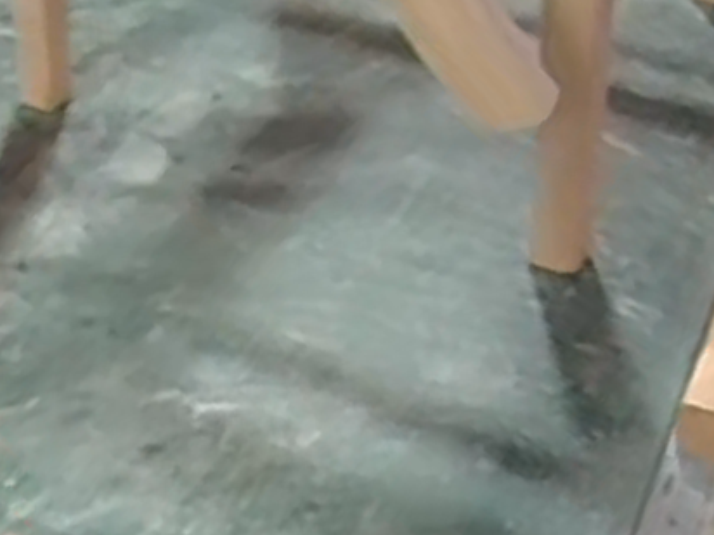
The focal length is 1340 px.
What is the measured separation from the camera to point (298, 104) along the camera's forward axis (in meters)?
1.17

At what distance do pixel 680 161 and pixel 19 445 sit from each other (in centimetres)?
58.3

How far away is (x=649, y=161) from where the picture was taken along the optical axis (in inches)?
43.45

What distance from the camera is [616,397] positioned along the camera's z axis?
0.91 meters

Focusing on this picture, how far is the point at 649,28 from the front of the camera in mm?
1275

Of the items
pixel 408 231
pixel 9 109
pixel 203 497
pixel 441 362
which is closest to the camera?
pixel 203 497

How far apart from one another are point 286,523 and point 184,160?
0.39 m

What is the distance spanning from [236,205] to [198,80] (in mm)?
192

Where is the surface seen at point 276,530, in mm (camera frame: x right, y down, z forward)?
(-50, 163, 822)

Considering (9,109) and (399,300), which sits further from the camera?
(9,109)

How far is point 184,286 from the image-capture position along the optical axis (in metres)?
1.01

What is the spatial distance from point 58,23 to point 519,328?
48.2cm

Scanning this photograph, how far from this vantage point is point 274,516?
2.728 ft

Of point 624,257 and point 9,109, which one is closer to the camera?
point 624,257

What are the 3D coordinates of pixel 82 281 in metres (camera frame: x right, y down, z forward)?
(-0.208, 0.011, 1.009)

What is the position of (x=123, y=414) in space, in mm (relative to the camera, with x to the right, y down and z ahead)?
(-158, 100, 902)

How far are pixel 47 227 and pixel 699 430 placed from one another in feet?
1.70

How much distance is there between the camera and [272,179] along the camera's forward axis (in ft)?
3.56

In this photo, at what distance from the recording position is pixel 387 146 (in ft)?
3.69

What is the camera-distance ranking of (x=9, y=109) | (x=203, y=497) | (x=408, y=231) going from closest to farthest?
(x=203, y=497) → (x=408, y=231) → (x=9, y=109)

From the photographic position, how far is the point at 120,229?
3.453 feet

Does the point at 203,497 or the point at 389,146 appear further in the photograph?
the point at 389,146

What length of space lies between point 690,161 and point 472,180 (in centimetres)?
18.2
